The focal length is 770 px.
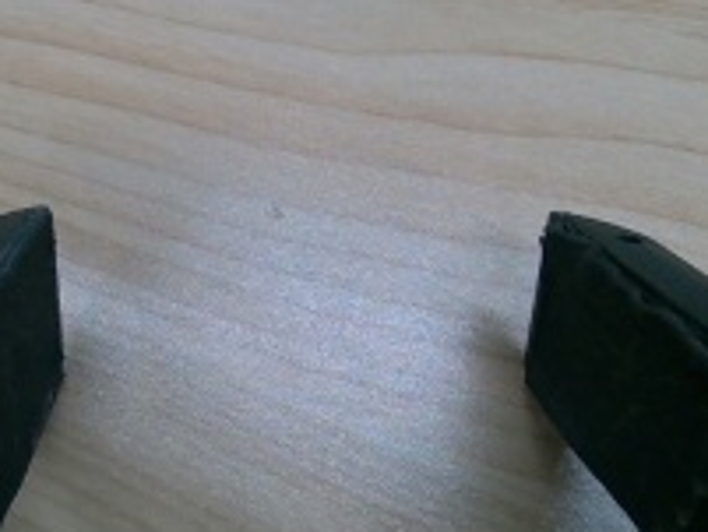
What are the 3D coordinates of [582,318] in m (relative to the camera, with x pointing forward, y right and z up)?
(0.088, 0.024, -0.006)

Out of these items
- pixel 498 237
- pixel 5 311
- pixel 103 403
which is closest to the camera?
pixel 5 311

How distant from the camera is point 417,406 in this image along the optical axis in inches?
4.35

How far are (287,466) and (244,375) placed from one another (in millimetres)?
14

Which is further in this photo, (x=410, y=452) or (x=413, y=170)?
(x=413, y=170)

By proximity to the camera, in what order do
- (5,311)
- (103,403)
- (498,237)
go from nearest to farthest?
(5,311)
(103,403)
(498,237)

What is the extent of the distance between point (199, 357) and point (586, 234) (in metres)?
0.05

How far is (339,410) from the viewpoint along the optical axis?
0.11 m

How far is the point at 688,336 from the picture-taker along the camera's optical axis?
73 mm

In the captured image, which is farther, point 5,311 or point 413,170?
point 413,170

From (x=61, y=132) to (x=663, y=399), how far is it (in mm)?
95

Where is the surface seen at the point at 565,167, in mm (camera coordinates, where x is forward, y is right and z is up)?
(133, 34, 16)

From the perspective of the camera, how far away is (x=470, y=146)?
132mm

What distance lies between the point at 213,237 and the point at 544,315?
5.0 cm

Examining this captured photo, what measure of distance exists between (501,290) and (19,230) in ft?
0.23

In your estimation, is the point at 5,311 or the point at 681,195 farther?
the point at 681,195

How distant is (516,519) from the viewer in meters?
0.11

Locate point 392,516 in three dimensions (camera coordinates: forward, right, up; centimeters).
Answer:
(10.3, 0.5, -3.3)

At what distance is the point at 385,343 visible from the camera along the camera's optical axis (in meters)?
0.11

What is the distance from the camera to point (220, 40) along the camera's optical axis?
134 mm

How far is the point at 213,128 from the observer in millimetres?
126

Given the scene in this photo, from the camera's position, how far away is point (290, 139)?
0.13 metres

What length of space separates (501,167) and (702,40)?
0.05 m
